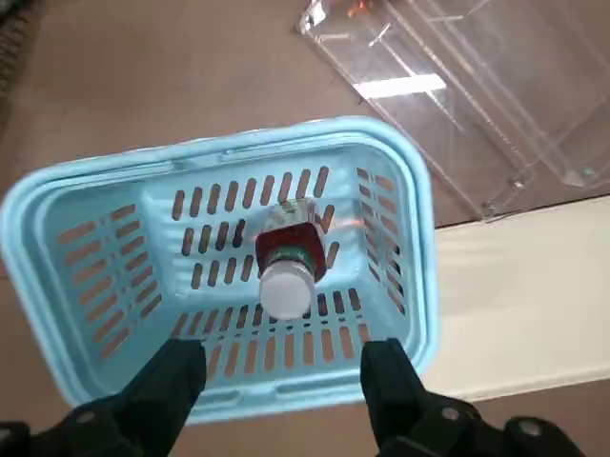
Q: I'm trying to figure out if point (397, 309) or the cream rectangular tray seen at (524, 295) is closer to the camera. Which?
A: point (397, 309)
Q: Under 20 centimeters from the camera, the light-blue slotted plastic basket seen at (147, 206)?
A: no
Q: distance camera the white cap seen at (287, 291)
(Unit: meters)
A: 0.26 meters
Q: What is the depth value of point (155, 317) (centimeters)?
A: 43 centimeters
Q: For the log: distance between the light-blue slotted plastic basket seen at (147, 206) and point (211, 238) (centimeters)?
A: 8 centimeters
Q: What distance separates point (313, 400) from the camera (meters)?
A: 0.31 meters
